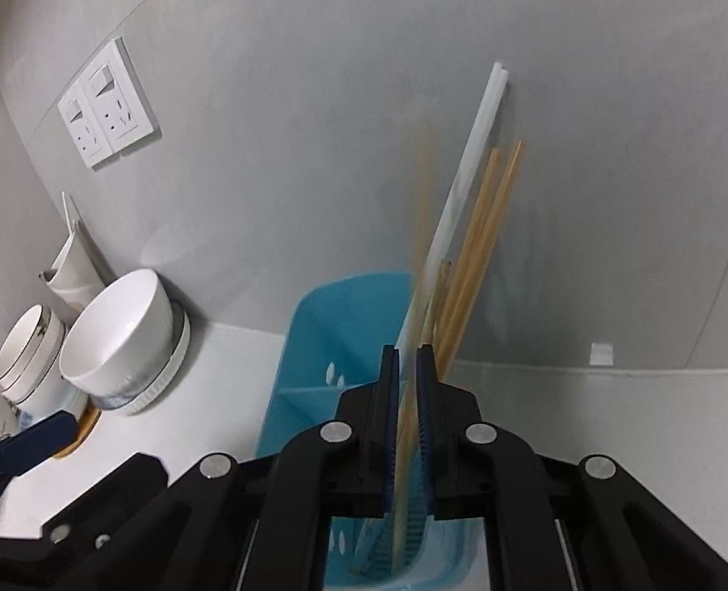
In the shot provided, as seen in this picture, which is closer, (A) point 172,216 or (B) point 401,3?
(B) point 401,3

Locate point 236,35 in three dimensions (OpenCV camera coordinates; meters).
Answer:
(-0.077, -0.143, 0.171)

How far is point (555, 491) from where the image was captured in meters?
0.065

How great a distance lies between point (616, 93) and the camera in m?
0.121

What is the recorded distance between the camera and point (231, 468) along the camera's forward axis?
0.232 feet

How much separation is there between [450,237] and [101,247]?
0.542 meters

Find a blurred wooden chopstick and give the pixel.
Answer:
[417, 257]

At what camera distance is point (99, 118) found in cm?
26.2

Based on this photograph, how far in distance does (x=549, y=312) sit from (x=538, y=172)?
10.3 cm

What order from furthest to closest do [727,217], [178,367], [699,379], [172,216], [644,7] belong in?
[178,367] → [172,216] → [699,379] → [727,217] → [644,7]

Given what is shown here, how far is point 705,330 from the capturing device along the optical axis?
0.182 m

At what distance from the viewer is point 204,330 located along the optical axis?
0.461 metres

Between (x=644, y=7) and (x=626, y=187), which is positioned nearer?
(x=644, y=7)

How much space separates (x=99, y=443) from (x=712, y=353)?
2.085 feet

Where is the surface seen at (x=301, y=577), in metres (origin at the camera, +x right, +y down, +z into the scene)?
(-0.011, 0.043, 0.047)

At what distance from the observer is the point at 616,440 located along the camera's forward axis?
210mm

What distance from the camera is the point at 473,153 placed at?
0.154 metres

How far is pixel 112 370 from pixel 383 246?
317 millimetres
